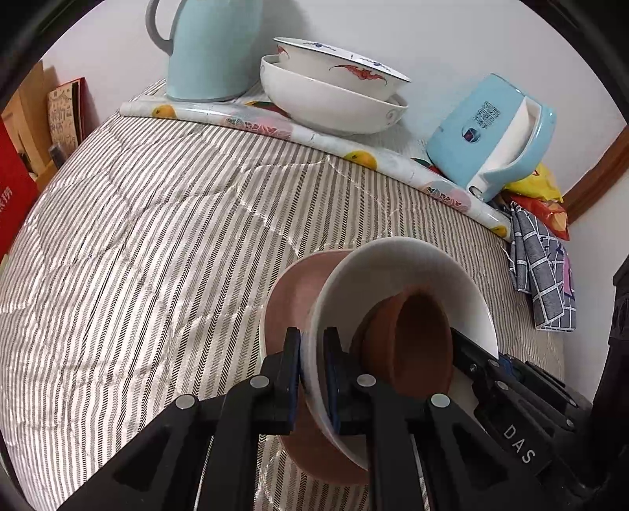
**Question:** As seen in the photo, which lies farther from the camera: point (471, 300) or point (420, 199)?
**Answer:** point (420, 199)

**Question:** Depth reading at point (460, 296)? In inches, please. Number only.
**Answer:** 5.2

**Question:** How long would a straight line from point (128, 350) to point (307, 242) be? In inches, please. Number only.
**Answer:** 6.2

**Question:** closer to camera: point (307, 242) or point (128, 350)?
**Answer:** point (128, 350)

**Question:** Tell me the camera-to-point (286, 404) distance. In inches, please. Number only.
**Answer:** 2.8

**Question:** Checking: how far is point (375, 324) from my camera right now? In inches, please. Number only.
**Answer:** 3.9

